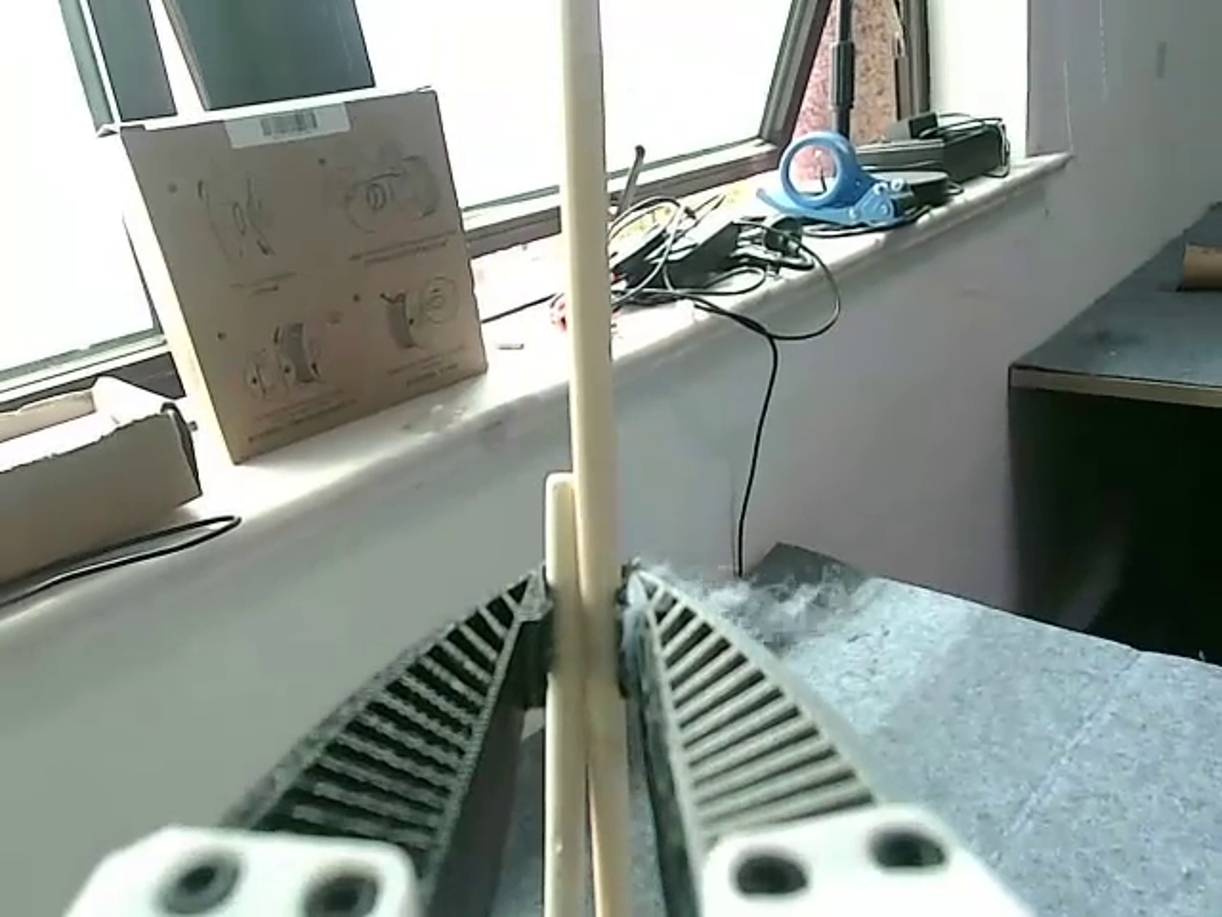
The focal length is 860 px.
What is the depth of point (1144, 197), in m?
1.478
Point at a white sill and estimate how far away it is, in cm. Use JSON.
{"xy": [342, 478], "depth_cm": 47.3}
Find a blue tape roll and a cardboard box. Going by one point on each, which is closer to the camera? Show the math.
Blue tape roll: at (833, 178), depth: about 88.0 cm
Cardboard box: at (304, 258), depth: about 50.2 cm
Comparison: 50.2 < 88.0
Answer: cardboard box
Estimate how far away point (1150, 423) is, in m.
1.559
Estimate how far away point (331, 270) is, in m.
0.514
